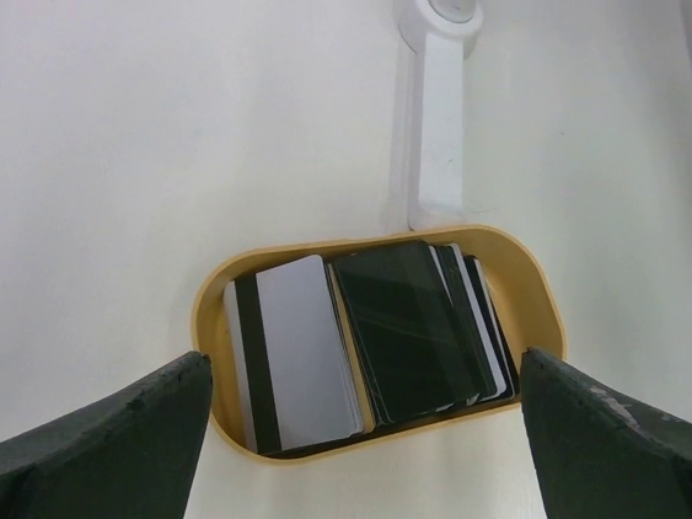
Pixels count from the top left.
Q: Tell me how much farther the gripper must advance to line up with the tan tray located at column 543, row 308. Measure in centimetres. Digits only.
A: 10.3
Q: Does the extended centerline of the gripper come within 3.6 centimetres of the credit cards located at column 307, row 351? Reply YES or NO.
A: NO
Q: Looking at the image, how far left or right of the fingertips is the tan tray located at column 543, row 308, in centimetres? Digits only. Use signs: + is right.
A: +9.9
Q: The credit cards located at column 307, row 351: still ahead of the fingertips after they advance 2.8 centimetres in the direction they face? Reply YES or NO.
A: YES
